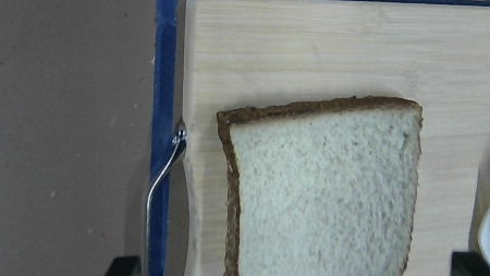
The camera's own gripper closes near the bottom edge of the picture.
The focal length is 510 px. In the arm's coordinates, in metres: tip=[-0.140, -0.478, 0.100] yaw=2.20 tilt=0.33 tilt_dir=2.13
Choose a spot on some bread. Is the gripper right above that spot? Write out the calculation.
Bread: at (323, 171)
Going straight down, the gripper lands at: (217, 177)
Error right in the image ≈ 0.051 m
Error up in the image ≈ 0.001 m
Image right, in the arm's axes = (cos(yaw), sin(yaw)) = (cos(2.20), sin(2.20)) = (-0.589, 0.808)
Image up, in the arm's axes = (-sin(yaw), cos(yaw)) = (-0.808, -0.589)
Move = error right × image right + error up × image up = 0.051 × (-0.589, 0.808) + 0.001 × (-0.808, -0.589) = (-0.031, 0.041) m
Goal = tip + move = (-0.140, -0.478) + (-0.031, 0.041) = (-0.171, -0.437) m
Distance to move = √((-0.031)² + 0.041²) = 0.051 m
Lined up (within 0.02 m)? 0.051 ≥ 0.02, so no
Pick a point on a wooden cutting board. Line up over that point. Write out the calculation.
Wooden cutting board: at (256, 51)
Going straight down, the gripper lands at: (217, 177)
Error right in the image ≈ 0.020 m
Error up in the image ≈ 0.061 m
Image right, in the arm's axes = (cos(yaw), sin(yaw)) = (cos(2.20), sin(2.20)) = (-0.589, 0.808)
Image up, in the arm's axes = (-sin(yaw), cos(yaw)) = (-0.808, -0.589)
Move = error right × image right + error up × image up = 0.020 × (-0.589, 0.808) + 0.061 × (-0.808, -0.589) = (-0.061, -0.020) m
Goal = tip + move = (-0.140, -0.478) + (-0.061, -0.020) = (-0.201, -0.498) m
Distance to move = √((-0.061)² + (-0.020)²) = 0.064 m
Already lined up (within 0.02 m)? 0.064 ≥ 0.02, so no
